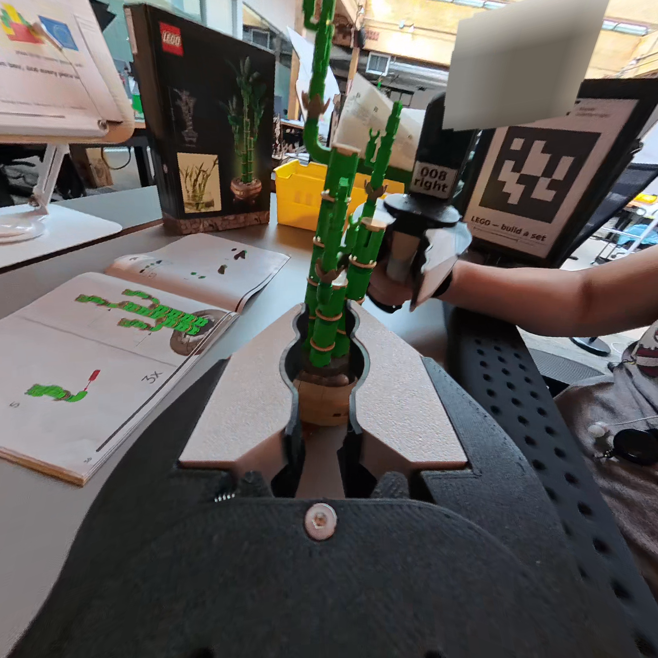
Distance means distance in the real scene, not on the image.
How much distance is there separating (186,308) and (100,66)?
1.144ft

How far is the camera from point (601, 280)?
1.108 feet

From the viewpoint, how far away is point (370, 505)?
0.052 m

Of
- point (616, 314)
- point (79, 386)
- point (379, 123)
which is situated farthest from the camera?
point (379, 123)

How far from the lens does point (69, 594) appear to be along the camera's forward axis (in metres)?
0.045

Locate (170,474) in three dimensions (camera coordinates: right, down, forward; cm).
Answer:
(-3.5, 3.2, 6.2)

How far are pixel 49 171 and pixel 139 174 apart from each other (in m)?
2.328

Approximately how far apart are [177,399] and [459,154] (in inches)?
10.96

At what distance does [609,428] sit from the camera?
0.925 ft

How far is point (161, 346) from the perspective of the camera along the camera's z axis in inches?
10.15

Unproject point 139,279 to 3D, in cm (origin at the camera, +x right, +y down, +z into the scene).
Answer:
(-22.8, -5.9, 33.3)

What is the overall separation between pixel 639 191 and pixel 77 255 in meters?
1.519

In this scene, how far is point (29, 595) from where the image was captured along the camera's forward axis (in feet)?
0.418

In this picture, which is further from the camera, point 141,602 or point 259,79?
point 259,79

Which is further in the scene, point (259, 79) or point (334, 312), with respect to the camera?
point (259, 79)

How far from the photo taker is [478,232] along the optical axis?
0.664 meters

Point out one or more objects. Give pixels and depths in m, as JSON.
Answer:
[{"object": "open instruction booklet", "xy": [106, 338], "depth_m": 0.254}, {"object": "white document stand", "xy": [53, 71], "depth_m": 0.310}, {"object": "black lego box", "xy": [213, 142], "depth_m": 0.429}, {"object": "yellow bin", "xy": [302, 199], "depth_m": 0.556}, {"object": "tan pot", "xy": [322, 402], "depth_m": 0.182}, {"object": "framed marker sign", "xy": [534, 184], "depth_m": 0.560}]

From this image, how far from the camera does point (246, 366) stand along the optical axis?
0.091 metres
